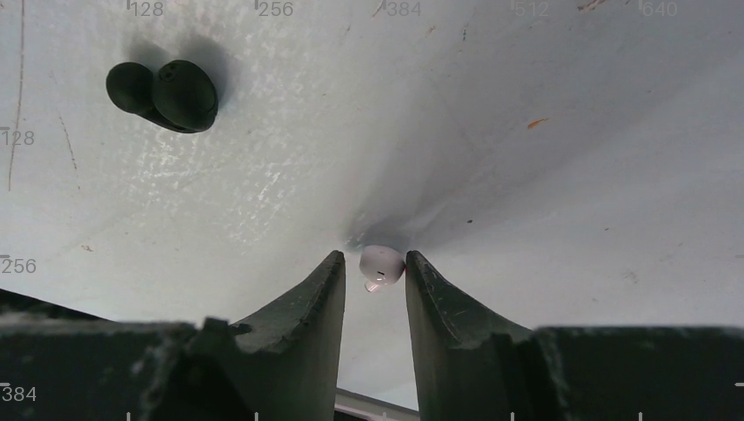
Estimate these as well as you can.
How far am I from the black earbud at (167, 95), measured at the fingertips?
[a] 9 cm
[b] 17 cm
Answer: [a]
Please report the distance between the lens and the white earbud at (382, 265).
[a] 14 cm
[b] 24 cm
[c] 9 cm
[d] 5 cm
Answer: [a]
